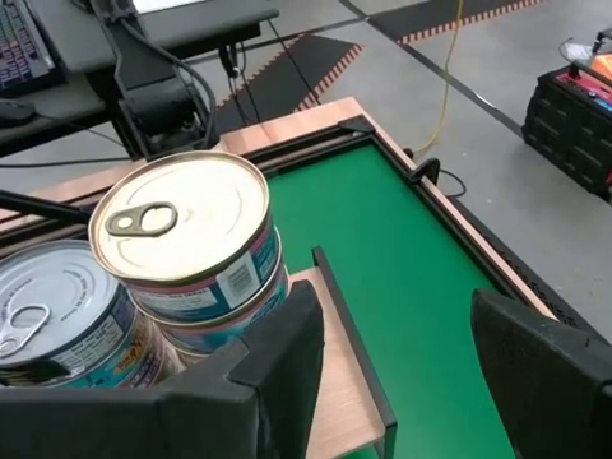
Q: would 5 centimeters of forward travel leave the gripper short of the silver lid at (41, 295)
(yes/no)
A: yes
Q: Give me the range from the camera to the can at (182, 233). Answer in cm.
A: The can at (182, 233) sits about 19.8 centimeters away.
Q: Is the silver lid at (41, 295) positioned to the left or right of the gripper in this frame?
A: I'm going with left.
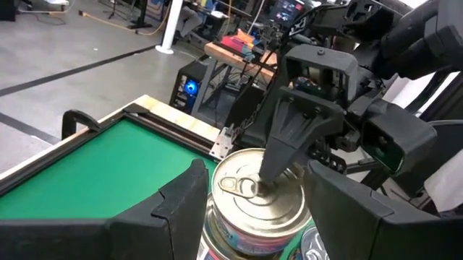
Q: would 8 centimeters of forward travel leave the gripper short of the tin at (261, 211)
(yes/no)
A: no
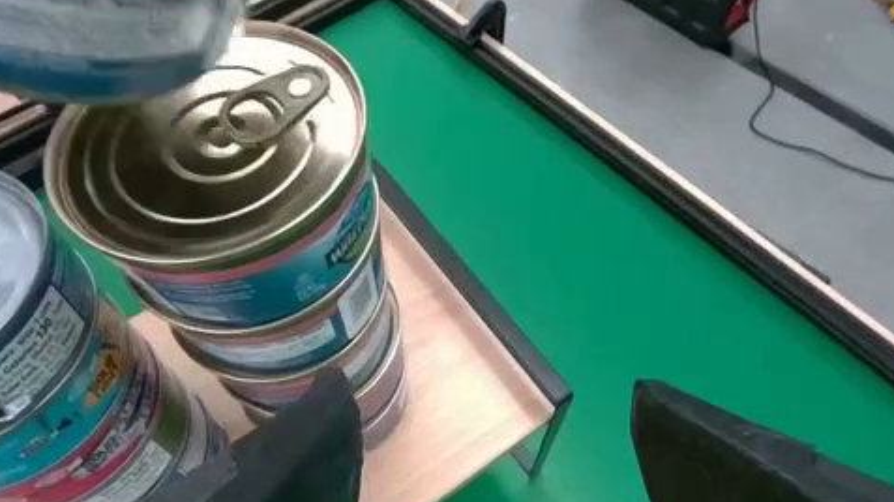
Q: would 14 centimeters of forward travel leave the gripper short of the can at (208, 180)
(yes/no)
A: no
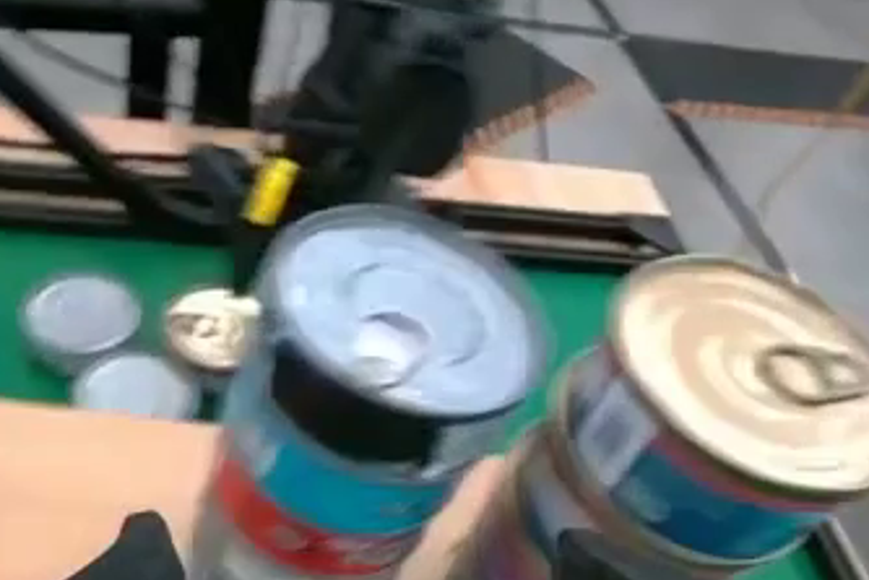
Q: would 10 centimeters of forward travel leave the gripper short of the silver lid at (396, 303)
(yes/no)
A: yes
